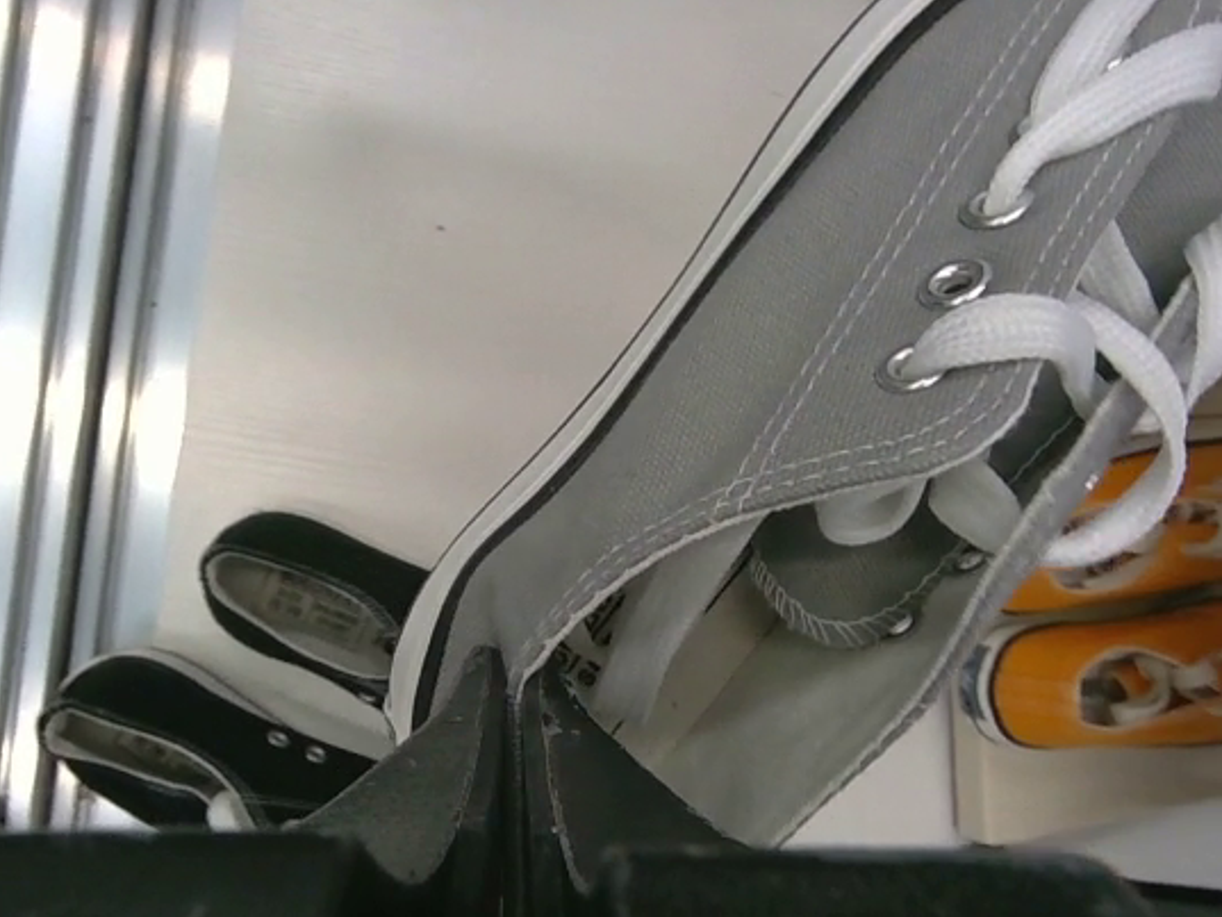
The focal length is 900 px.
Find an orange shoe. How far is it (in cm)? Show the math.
Position in the image: (1173, 676)
Opposite edges: (1112, 619), (1114, 744)
Size in pixels = √((1114 − 1112)² + (744 − 619)²) = 125 px
True size ≈ 6.1 cm
Distance from the camera = focal length × true size ÷ size in pixels = 900 × 6.1 ÷ 125 = 43.9 cm
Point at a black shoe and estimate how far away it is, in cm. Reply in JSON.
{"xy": [308, 597], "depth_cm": 35.4}
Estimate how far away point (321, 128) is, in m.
0.41
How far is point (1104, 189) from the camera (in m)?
0.11
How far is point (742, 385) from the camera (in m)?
0.13
